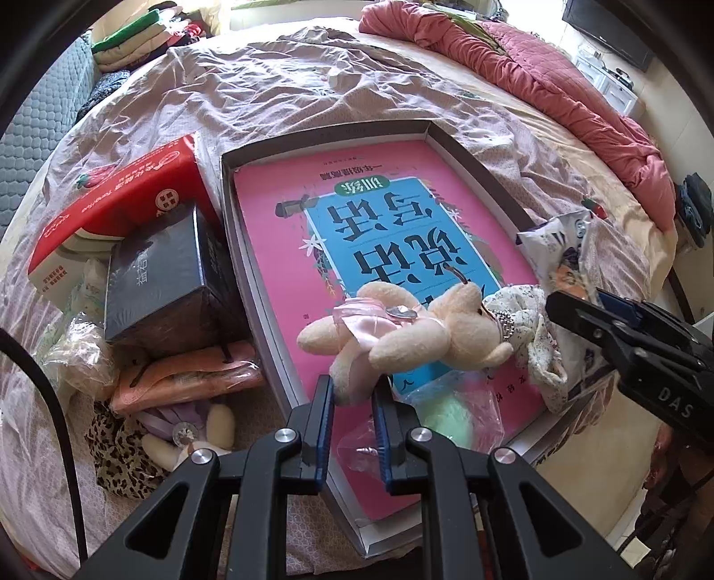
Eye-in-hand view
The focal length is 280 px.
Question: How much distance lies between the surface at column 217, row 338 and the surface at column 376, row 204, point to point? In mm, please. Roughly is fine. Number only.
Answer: 159

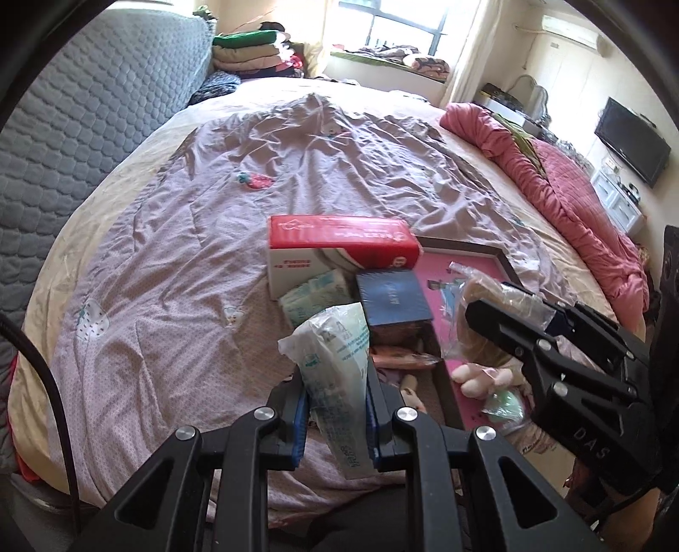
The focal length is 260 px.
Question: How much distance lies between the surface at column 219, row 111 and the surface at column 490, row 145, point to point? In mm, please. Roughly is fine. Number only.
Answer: 1085

